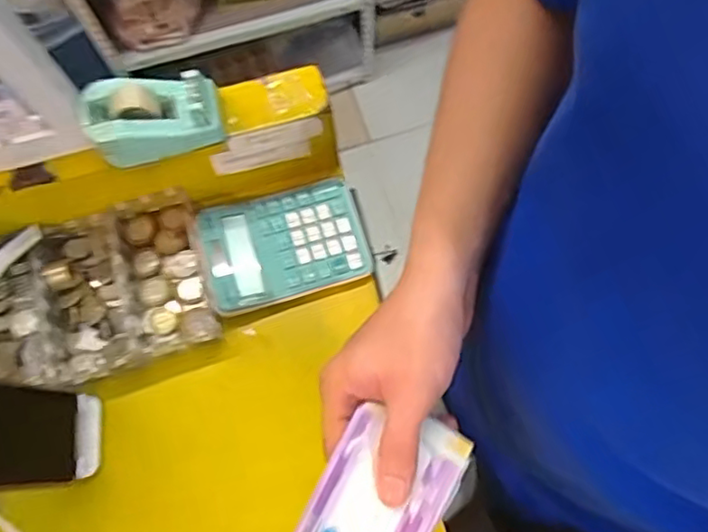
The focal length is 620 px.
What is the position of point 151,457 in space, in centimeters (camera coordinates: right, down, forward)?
(-17.0, 16.1, 52.6)

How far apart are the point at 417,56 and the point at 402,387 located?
1518mm

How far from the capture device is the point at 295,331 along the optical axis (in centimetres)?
56.1

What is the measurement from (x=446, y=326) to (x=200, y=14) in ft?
4.140

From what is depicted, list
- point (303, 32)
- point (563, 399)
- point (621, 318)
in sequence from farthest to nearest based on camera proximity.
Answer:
1. point (303, 32)
2. point (563, 399)
3. point (621, 318)

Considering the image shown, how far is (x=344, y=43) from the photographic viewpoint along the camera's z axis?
66.34 inches

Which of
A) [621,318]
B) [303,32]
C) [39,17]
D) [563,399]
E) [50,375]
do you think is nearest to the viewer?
[621,318]

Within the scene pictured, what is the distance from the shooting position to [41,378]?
52.5 cm

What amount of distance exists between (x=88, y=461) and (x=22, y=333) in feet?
0.414

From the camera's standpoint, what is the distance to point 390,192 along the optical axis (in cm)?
172.5

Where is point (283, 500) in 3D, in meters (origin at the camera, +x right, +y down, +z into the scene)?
(-0.058, 0.192, 0.513)

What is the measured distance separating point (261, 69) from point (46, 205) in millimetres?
1188

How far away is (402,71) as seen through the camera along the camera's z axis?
5.504 feet

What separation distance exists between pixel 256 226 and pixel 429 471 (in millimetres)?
301

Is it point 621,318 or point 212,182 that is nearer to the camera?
point 621,318

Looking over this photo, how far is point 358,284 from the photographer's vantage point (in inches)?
22.11

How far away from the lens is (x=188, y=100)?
477 millimetres

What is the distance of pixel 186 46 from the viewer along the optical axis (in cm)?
136.0

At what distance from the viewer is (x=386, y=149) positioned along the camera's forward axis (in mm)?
1662

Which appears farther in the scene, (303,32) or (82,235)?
(303,32)

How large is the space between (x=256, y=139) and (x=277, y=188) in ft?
0.285

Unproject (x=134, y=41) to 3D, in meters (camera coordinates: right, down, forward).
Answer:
(-0.482, -0.493, 1.360)

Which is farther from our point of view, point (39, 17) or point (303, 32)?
point (303, 32)
